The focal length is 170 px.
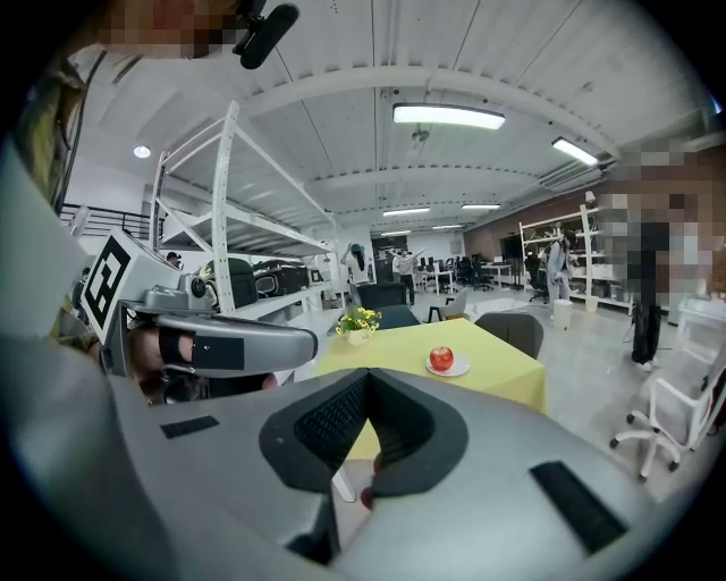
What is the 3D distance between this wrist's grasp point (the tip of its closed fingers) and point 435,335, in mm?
833

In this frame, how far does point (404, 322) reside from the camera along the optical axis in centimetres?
124.6

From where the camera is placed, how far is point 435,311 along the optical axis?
6.395 feet

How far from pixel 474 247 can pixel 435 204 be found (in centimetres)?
198.5

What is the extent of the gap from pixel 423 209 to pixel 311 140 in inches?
123.40

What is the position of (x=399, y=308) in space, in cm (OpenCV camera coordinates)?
(25.8, 17.3, 132.6)

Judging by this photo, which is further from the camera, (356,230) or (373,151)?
(356,230)

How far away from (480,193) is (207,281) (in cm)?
562.9

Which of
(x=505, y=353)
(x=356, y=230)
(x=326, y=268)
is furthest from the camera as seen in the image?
(x=356, y=230)

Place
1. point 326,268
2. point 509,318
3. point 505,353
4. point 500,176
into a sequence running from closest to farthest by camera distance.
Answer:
point 505,353
point 509,318
point 500,176
point 326,268

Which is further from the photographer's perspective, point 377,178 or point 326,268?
point 326,268

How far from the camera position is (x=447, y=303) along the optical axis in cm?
215.3

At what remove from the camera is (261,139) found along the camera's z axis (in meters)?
1.56

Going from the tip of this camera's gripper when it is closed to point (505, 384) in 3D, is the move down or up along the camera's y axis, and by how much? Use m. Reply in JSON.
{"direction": "down", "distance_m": 0.243}

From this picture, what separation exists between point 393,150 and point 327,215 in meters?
1.52

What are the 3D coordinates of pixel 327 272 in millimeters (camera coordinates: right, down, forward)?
(-1199, -397, 5093)

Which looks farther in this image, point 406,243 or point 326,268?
point 406,243

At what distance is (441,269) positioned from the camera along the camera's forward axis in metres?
5.19

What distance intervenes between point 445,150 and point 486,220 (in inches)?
141.24

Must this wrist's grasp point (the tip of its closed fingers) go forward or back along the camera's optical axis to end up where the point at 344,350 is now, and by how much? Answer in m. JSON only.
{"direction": "forward", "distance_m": 0.696}

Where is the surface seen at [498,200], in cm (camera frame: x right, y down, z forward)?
(404.5, -264.1, 419.7)

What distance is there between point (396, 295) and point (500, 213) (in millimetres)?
5320

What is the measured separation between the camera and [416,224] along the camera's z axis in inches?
210.78

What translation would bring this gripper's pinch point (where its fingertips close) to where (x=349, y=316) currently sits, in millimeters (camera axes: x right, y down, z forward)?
(-76, 93, 716)

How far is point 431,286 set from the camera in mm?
5913

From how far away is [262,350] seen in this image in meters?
0.09

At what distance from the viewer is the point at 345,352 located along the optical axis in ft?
2.56
